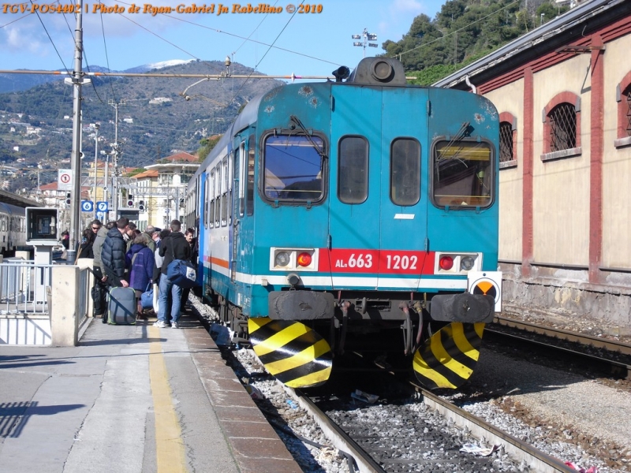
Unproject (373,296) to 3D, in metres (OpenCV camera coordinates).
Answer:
(0.60, 0.62, 8.25)

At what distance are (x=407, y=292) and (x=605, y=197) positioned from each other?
10805 mm

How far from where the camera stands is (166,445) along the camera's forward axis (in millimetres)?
5824

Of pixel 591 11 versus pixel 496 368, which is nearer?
pixel 496 368

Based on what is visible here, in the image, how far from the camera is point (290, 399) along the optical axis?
9008 millimetres

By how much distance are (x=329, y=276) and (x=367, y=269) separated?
1.34 ft

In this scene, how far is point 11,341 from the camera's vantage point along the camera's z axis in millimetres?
10461

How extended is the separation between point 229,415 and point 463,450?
2.01m

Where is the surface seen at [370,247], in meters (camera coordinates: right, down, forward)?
(0.57, 0.11, 8.27)

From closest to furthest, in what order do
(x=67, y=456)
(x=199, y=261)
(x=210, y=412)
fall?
1. (x=67, y=456)
2. (x=210, y=412)
3. (x=199, y=261)

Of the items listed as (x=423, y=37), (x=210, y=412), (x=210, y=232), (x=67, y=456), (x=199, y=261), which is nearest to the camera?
(x=67, y=456)

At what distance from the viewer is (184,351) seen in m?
10.3

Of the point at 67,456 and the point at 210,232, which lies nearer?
the point at 67,456

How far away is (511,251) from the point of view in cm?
2248

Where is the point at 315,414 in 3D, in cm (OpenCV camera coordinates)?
(0, 175, 787)

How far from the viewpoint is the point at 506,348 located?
509 inches

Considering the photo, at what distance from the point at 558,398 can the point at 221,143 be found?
237 inches

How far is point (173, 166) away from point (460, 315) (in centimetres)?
6899

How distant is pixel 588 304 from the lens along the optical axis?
17641 millimetres

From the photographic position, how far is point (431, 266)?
8.38 metres

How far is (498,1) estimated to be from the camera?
77438 mm

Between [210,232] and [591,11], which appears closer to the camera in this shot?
[210,232]

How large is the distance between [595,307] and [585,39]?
6137 millimetres
